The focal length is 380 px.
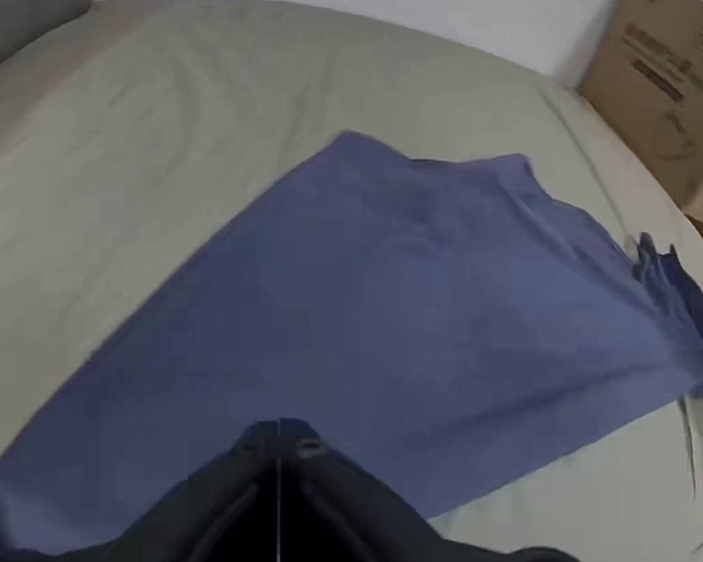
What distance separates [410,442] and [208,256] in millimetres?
191

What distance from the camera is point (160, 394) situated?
0.200 m

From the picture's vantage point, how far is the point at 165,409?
0.641 ft

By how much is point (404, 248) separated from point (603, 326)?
0.233 metres

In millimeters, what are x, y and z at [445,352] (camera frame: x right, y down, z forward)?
(70, 52, 277)

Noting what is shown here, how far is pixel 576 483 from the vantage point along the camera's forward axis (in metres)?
0.238

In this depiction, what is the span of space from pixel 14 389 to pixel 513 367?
13.77 inches

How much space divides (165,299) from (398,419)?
6.78 inches

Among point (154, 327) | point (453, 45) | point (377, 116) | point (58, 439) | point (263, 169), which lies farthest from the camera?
point (453, 45)

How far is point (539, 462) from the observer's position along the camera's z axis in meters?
0.241

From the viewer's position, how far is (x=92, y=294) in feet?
0.730

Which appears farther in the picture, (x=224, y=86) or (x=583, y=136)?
(x=583, y=136)

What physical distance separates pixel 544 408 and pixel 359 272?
0.599 ft

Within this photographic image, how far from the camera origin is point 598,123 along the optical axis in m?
0.871

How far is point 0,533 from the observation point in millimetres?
114

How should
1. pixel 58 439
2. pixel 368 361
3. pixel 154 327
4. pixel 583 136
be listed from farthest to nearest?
pixel 583 136 → pixel 368 361 → pixel 154 327 → pixel 58 439

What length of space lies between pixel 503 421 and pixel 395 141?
13.11 inches

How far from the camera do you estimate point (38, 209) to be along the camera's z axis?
9.77 inches

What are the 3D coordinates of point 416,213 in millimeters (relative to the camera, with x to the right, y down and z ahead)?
(64, -65, 369)

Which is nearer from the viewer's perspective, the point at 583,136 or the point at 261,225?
the point at 261,225

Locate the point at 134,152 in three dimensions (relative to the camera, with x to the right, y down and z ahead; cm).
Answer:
(-20.8, -12.7, 32.0)

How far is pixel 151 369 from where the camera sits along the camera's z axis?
206 mm
